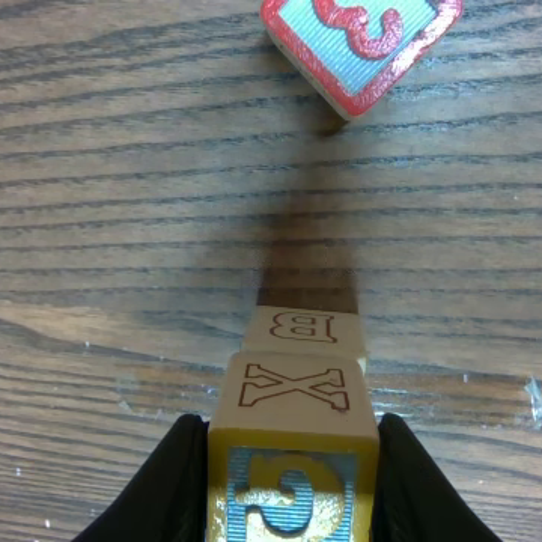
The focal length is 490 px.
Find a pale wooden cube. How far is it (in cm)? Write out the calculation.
Pixel: (294, 435)
Endpoints: (208, 446), (378, 449)
Size in the image = sqrt((378 - 208)**2 + (449 - 446)**2) = 170 px
Actual size ~ 2.9 cm
Depth = focal length * actual size / size in the image = 490 * 2.9 / 170 = 8.4 cm
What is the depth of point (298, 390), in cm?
9.4
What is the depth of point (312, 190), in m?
0.14
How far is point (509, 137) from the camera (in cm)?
12.6
